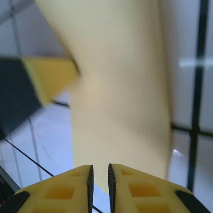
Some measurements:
The camera sees the point at column 93, row 55 at a depth of 126 millimeters.
The estimated depth of the point at column 212, row 193 from the camera is 92 millimeters.
Measured in 3D, the distance from the point at column 65, row 52 to the point at column 62, row 170 is 131 millimeters.
The nearer to the camera, of the point at column 65, row 52 and the point at column 13, row 119, is the point at column 13, row 119.
The depth of the paper at pixel column 120, row 102 is 119 millimeters.
Of the point at column 158, row 63 and the point at column 62, row 170, the lower depth value goes to the point at column 158, row 63.
Measured from the camera, the point at column 165, row 66 is 93 millimeters away.
